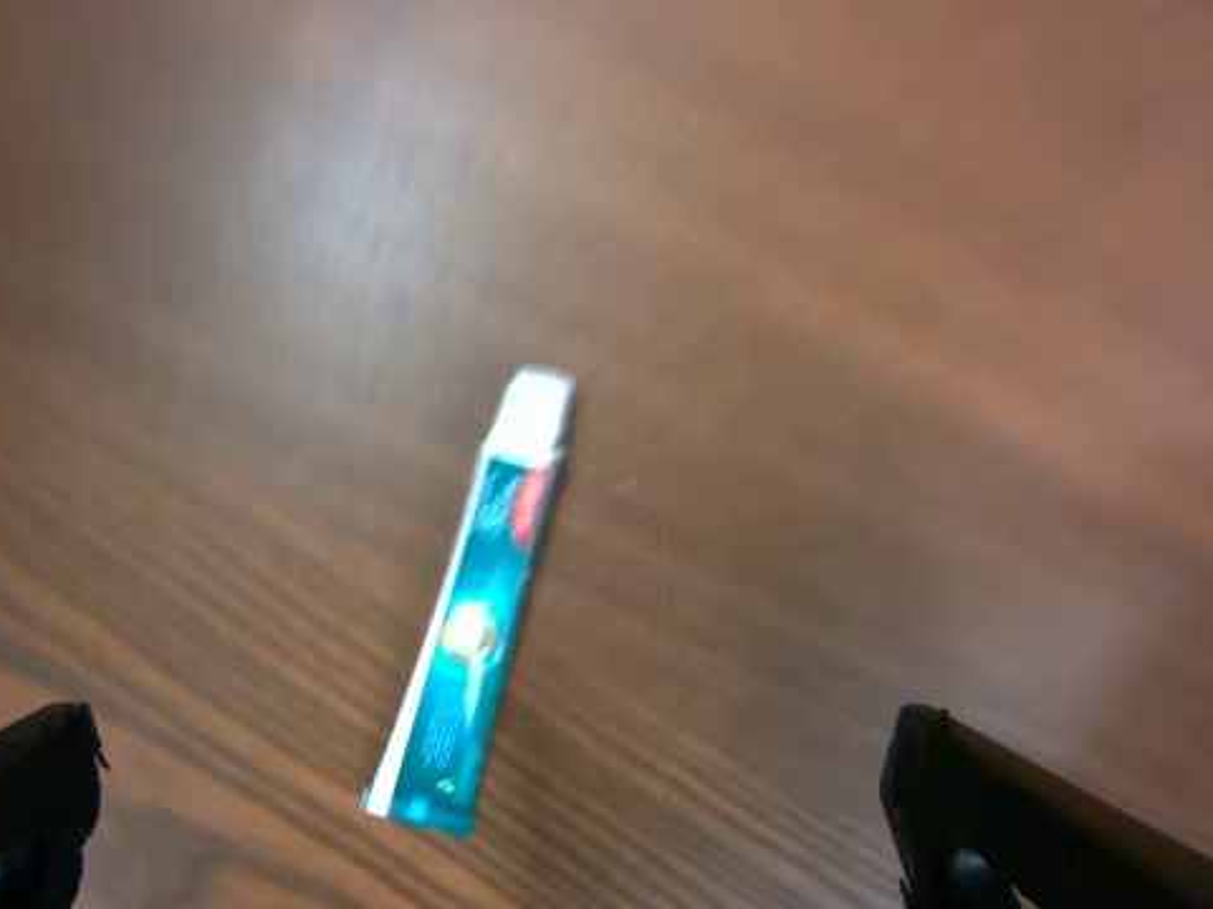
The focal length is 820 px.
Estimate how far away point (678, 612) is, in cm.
24.7
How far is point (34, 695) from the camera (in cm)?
26.8
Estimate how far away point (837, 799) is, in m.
0.247
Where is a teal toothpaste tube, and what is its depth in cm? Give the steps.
Location: (430, 768)
Endpoints: (414, 825), (526, 366)
Span in pixels = √((526 - 414)² + (825 - 366)²) = 472 px
True span ≈ 14.6 cm
Distance from the camera = focal length × true span / span in pixels = 820 × 14.6 / 472 = 25.4 cm
